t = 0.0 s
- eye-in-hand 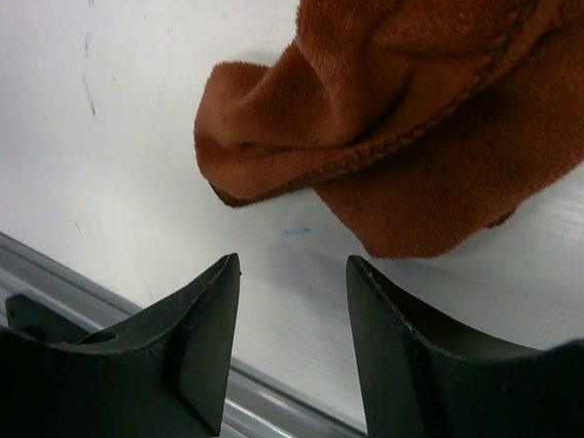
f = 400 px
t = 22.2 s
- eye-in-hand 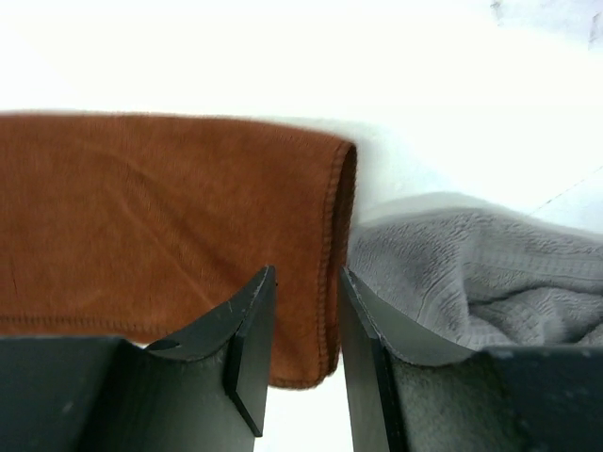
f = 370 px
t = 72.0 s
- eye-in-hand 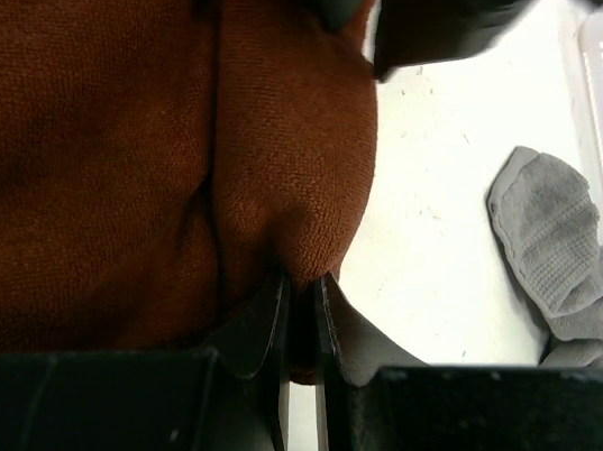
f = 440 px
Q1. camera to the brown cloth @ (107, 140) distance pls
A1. approximately 0.121 metres

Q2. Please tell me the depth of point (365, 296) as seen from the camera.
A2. approximately 0.222 metres

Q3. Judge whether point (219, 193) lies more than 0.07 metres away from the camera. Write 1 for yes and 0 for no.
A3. 1

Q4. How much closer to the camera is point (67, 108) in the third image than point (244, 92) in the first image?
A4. 0.029 metres

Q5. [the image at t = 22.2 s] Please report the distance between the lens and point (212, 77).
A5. approximately 0.194 metres

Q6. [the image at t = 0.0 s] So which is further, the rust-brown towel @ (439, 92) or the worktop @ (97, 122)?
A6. the worktop

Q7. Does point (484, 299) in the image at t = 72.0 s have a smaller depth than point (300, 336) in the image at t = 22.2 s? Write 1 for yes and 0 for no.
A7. 0

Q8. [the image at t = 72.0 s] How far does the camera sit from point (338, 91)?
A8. approximately 0.139 metres

